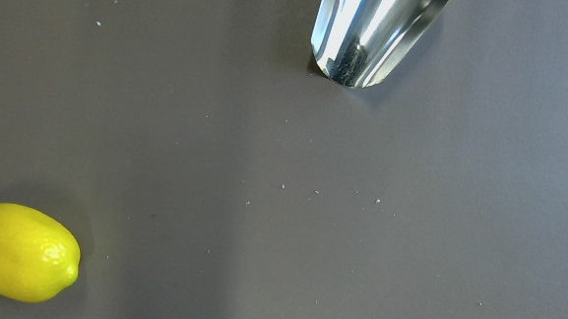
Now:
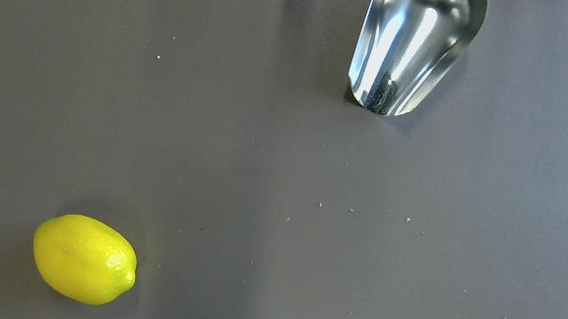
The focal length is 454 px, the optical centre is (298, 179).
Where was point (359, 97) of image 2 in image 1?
[324, 67]
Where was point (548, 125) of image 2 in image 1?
[529, 96]
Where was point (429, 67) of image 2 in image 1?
[401, 31]
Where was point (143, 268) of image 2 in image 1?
[88, 259]
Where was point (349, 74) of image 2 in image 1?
[312, 40]
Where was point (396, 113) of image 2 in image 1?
[364, 84]
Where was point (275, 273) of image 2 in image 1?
[234, 261]
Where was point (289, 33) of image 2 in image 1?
out of view
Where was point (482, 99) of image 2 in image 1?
[459, 68]
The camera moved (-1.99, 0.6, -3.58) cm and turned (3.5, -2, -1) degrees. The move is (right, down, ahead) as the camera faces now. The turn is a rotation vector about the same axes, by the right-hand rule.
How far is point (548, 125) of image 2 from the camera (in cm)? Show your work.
In image 1: (529, 96)
Lens distortion: small
Without the rotation = (529, 96) rotated by (-3.5, 2, 1) degrees = (548, 127)
Parallax in y = 127 - 125 = 2 px, too small to triangulate
Depth ≈ 40.6 cm
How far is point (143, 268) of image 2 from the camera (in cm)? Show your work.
In image 1: (88, 259)
Lens distortion: small
Without the rotation = (88, 259) rotated by (-3.5, 2, 1) degrees = (103, 283)
Parallax in x = 103 - 143 = -40 px
Pixels from centre = 103 - 298 = -195 px
Depth = (focal length · move right - pixels from centre · move ahead) / parallax = (454 · (-1.99) - (-195) · (-3.58)) / (-40) = (-903.46 - 698.1) / (-40) = -1601.56 / (-40) = 40.0 cm
